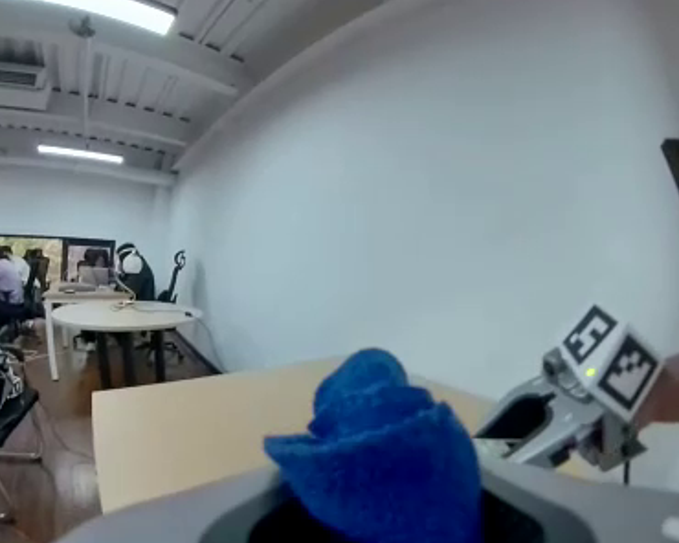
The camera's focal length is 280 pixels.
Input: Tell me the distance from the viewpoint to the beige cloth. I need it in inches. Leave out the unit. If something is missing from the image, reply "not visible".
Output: not visible
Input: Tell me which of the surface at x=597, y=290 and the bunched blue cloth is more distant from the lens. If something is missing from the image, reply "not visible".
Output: surface at x=597, y=290
